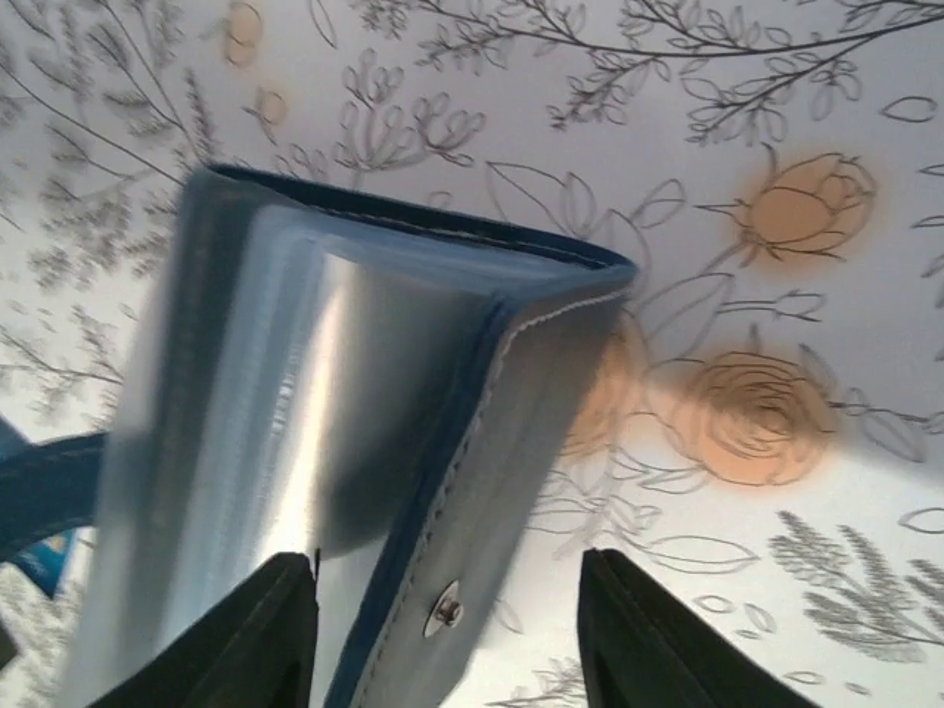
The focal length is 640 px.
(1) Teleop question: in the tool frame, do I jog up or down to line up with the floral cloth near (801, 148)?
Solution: up
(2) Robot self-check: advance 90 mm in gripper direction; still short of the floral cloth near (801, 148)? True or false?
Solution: false
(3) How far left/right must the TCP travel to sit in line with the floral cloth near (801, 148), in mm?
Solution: right: 59
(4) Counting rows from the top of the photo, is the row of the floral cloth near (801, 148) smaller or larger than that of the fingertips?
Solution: smaller
